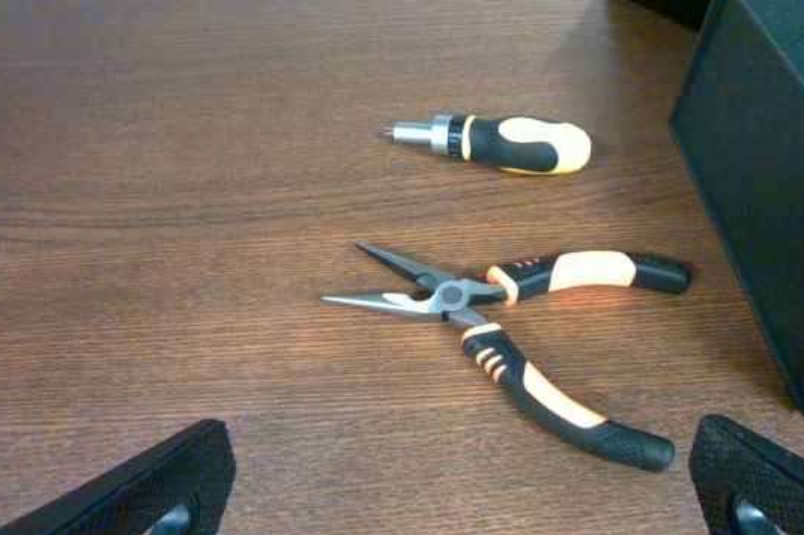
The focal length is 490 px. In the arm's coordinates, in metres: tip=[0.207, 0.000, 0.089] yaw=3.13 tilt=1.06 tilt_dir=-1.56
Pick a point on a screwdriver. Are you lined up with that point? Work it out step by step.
Screwdriver: pixel (532, 145)
Going straight down, the gripper lands at: (473, 519)
Error right in the image ≈ 0.032 m
Error up in the image ≈ 0.169 m
Image right, in the arm's axes = (cos(yaw), sin(yaw)) = (cos(3.13), sin(3.13)) = (-1.000, 0.012)
Image up, in the arm's axes = (-sin(yaw), cos(yaw)) = (-0.012, -1.000)
Move = error right × image right + error up × image up = 0.032 × (-1.000, 0.012) + 0.169 × (-0.012, -1.000) = (-0.034, -0.169) m
New position = tip + move = (0.207, 0.000) + (-0.034, -0.169) = (0.173, -0.169) m
Length of the move = √((-0.034)² + (-0.169)²) = 0.172 m
Lined up (within 0.02 m)? 0.172 ≥ 0.02, so no
